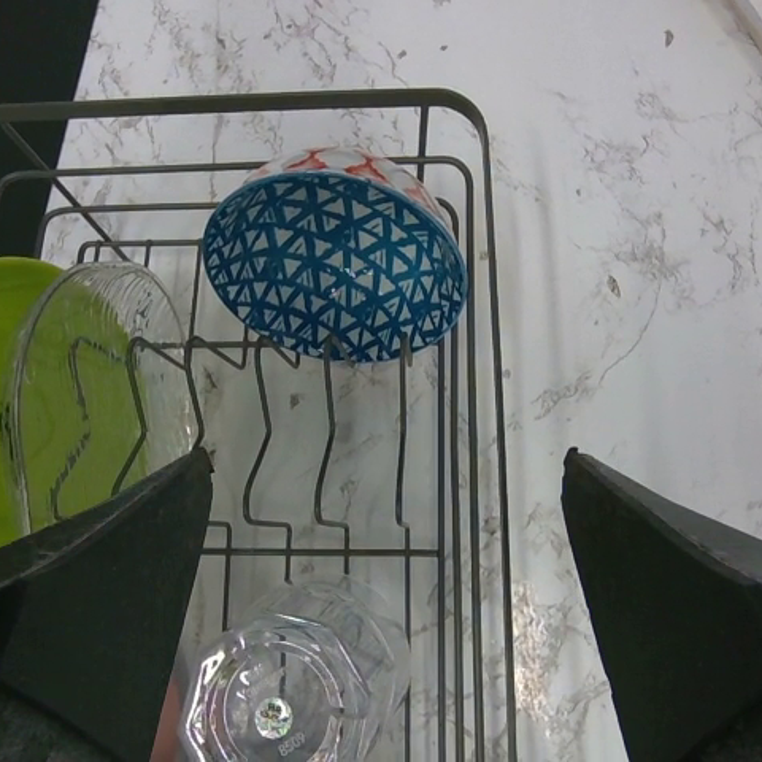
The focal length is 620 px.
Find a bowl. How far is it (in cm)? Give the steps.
Position in the image: (334, 246)
Endpoints: (297, 154), (366, 361)
Span in pixels = sqrt((366 - 297)^2 + (361 - 154)^2) = 218 px
Actual span ≈ 9.2 cm
Depth = focal length * actual span / span in pixels = 620 * 9.2 / 218 = 26.2 cm
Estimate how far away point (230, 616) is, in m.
0.33
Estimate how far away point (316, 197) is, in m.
0.23
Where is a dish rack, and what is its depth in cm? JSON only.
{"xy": [361, 472], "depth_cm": 33.8}
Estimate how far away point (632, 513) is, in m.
0.11
